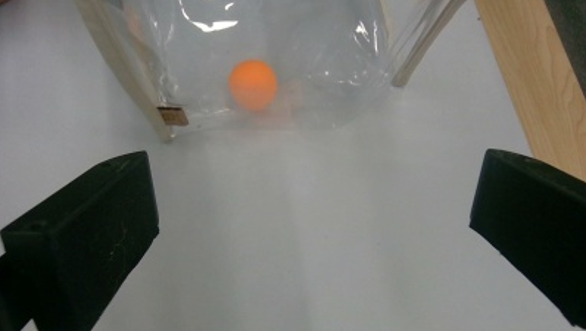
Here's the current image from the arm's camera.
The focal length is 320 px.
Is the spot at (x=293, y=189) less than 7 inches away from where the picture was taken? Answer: no
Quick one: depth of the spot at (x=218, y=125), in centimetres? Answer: ~28.8 centimetres
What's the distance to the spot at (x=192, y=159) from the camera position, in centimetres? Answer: ~28.0 centimetres
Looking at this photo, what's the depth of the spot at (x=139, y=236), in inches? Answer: ~3.1 inches
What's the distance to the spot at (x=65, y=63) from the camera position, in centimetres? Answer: ~29.1 centimetres
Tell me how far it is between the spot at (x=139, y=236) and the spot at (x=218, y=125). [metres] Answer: ~0.218 metres
